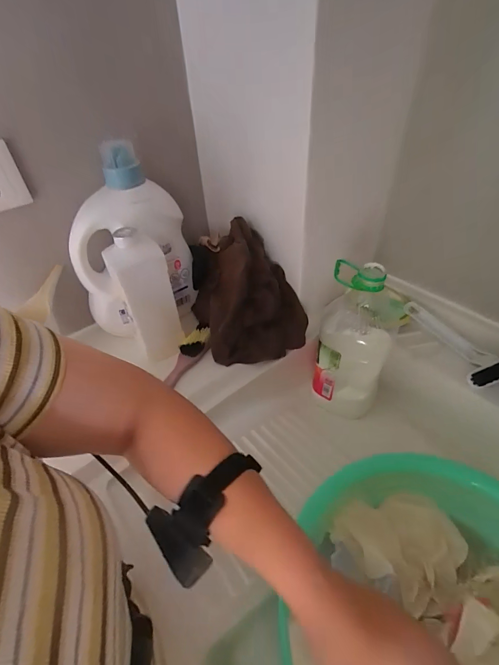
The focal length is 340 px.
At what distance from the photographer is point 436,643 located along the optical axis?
26.3cm

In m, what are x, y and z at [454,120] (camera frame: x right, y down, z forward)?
(0.333, -0.344, 0.552)

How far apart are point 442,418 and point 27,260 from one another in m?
0.739

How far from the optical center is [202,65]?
53.4cm

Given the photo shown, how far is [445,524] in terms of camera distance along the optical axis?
1.446 feet

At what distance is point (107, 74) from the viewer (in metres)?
0.515

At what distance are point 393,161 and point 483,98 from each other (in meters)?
0.151

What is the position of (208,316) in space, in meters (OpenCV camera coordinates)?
(-0.076, -0.029, 0.634)

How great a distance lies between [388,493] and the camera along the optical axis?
0.470m

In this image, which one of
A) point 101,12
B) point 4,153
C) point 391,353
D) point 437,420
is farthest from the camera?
point 391,353

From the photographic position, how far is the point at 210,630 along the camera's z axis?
14.25 inches

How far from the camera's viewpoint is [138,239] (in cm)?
48.8

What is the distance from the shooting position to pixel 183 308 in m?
0.664

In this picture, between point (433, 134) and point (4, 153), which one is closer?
point (4, 153)

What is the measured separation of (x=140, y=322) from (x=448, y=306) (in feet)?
1.822

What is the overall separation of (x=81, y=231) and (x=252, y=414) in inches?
16.49

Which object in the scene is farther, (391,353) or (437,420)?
(391,353)

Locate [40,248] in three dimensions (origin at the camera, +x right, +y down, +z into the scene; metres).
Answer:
(-0.349, -0.141, 0.568)

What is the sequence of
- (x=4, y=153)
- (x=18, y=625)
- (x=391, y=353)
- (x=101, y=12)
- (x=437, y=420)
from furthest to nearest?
(x=391, y=353) → (x=437, y=420) → (x=4, y=153) → (x=101, y=12) → (x=18, y=625)

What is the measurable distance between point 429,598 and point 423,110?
2.203ft

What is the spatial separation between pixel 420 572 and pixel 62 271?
0.692 m

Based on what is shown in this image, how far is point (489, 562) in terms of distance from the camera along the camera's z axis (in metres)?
0.433

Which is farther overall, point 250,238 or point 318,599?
point 250,238
